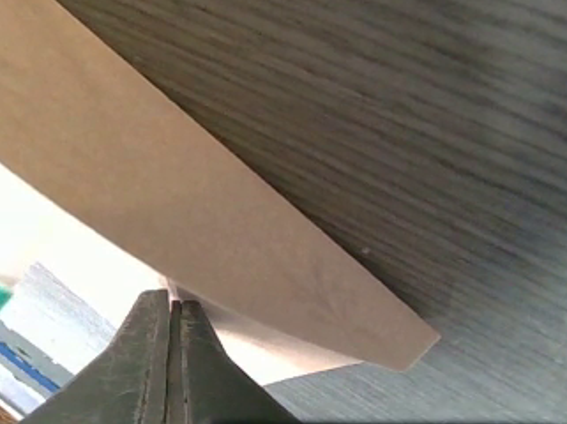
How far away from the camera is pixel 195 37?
0.082 m

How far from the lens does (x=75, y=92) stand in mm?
90

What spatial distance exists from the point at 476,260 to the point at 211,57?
39 millimetres

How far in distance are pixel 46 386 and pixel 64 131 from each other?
31.1 centimetres

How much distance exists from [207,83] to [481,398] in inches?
2.42

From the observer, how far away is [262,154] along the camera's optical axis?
92mm

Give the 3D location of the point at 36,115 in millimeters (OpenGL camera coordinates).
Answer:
(-33, 13, -89)

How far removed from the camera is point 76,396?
0.283 feet

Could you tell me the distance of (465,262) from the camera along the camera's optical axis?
8.5 centimetres

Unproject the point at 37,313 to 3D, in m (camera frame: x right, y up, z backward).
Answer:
(-0.094, -0.039, -0.255)

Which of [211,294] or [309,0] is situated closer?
[309,0]

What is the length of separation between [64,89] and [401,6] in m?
0.048

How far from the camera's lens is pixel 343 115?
0.255ft

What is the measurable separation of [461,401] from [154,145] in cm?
6.2

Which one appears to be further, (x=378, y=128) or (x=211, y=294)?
(x=211, y=294)

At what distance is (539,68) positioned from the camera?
0.198 feet

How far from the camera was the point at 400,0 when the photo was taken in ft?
0.206

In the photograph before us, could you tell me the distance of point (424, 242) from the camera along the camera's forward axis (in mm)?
86

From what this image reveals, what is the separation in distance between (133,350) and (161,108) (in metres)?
0.038

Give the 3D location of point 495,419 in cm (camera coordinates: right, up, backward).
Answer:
(3.2, -3.1, -10.9)
